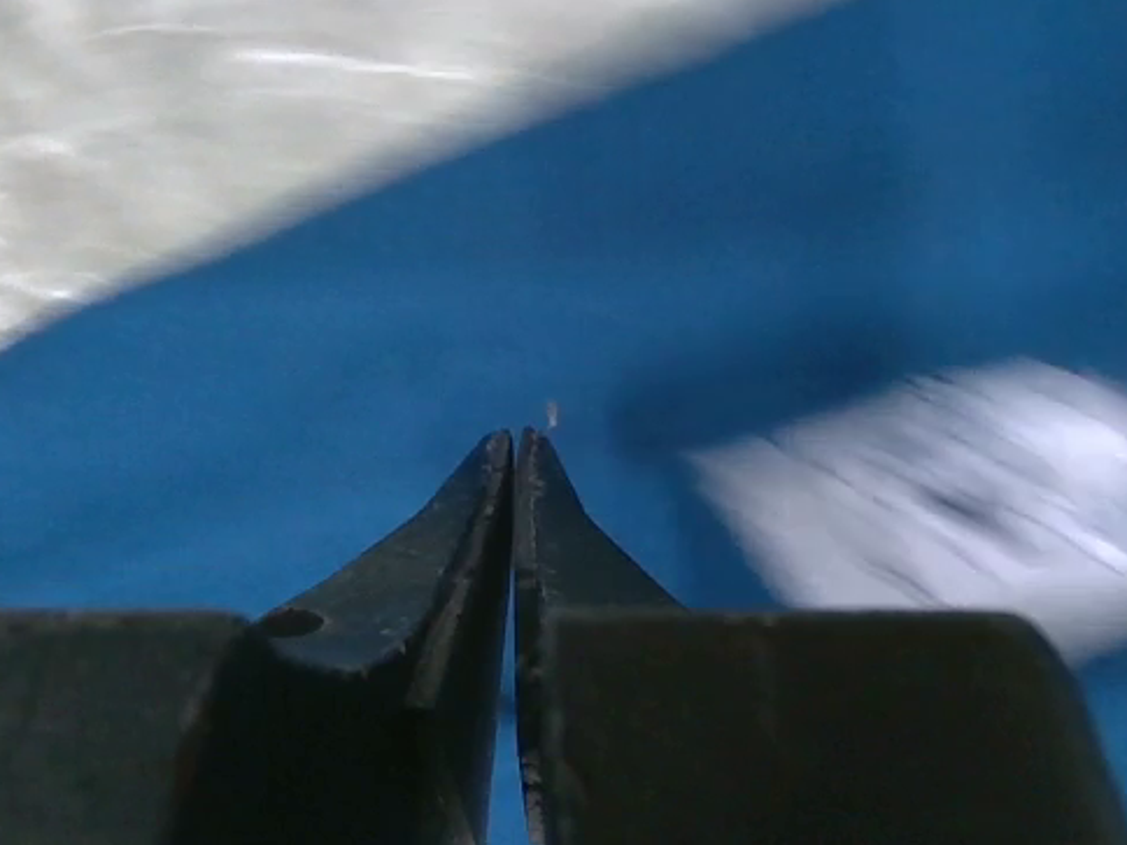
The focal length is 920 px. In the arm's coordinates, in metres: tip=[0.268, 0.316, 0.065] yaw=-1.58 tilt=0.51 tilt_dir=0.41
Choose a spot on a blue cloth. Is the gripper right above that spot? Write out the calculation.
Blue cloth: pixel (1002, 159)
Spot straight below the gripper: (565, 358)
Offset right in the image ≈ 0.073 m
Offset up in the image ≈ 0.044 m
Image right, in the arm's axes = (cos(yaw), sin(yaw)) = (cos(-1.58), sin(-1.58)) = (-0.009, -1.000)
Image up, in the arm's axes = (-sin(yaw), cos(yaw)) = (1.000, -0.009)
Move = offset right × image right + offset up × image up = 0.073 × (-0.009, -1.000) + 0.044 × (1.000, -0.009) = (0.043, -0.073) m
New position = tip + move = (0.268, 0.316) + (0.043, -0.073) = (0.311, 0.243) m
Distance to move = √(0.043² + (-0.073)²) = 0.085 m
Lined up (within 0.02 m)? 0.085 ≥ 0.02, so no
